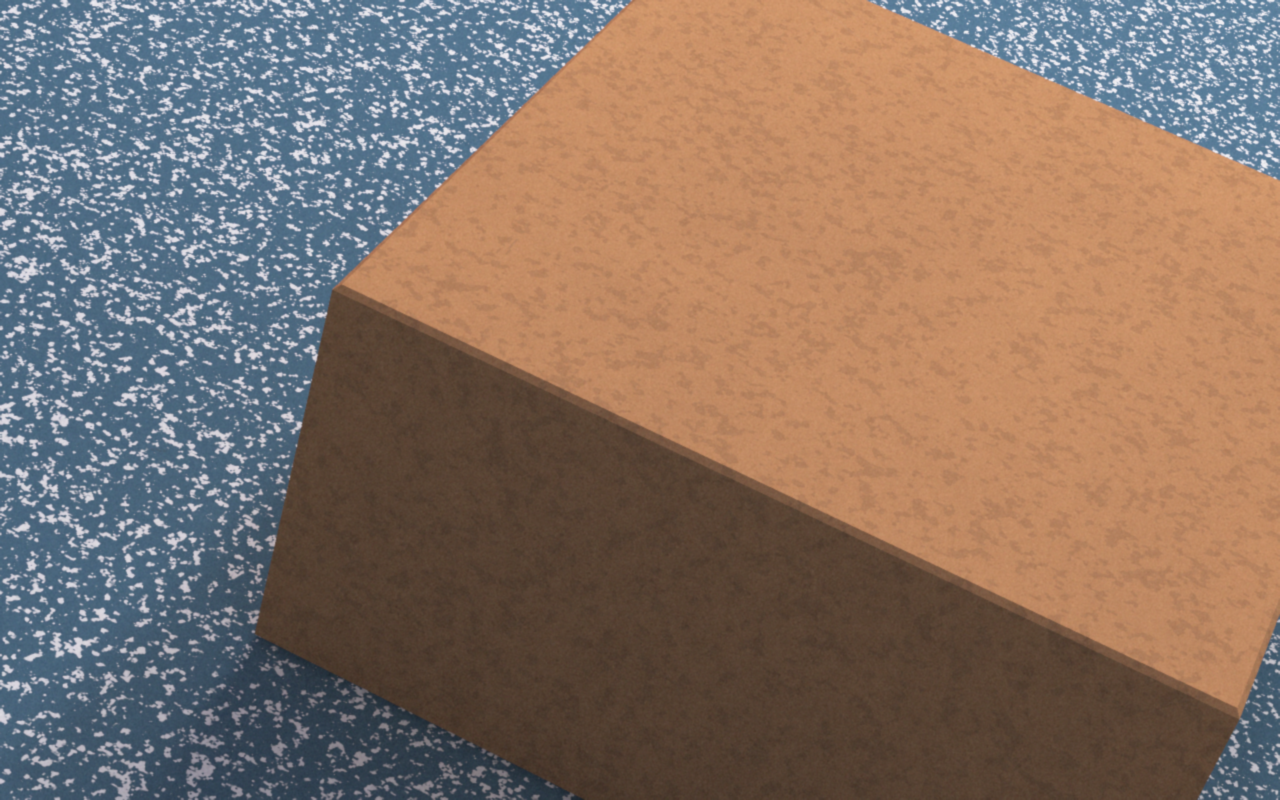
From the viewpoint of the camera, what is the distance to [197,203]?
46.9 centimetres

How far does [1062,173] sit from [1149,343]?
41 millimetres

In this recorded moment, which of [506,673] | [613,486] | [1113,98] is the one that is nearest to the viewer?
[613,486]

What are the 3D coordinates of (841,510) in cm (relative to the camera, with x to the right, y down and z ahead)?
(2.5, 1.4, 34.5)

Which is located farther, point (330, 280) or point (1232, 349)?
point (330, 280)

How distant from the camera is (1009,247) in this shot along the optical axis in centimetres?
40.2

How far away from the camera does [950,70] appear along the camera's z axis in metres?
0.438

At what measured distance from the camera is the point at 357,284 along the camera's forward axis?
1.170 feet

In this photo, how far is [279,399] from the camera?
1.425 feet

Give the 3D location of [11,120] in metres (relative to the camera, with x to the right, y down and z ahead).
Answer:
(-0.106, -0.047, 0.474)

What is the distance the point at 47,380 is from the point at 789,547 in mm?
134

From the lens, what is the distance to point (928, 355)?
14.80 inches

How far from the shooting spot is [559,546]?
14.26 inches

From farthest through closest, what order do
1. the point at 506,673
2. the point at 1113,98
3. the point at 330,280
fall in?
the point at 1113,98 > the point at 330,280 > the point at 506,673

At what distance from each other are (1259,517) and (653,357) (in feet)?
0.267

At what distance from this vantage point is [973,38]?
1.906ft

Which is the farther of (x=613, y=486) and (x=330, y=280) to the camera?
(x=330, y=280)

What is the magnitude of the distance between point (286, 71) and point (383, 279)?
0.158 m

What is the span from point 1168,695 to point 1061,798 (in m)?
0.023

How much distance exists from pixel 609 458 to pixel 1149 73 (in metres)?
0.271

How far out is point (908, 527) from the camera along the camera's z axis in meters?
0.346

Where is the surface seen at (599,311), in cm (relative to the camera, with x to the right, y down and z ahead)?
(-0.5, -1.1, 36.5)
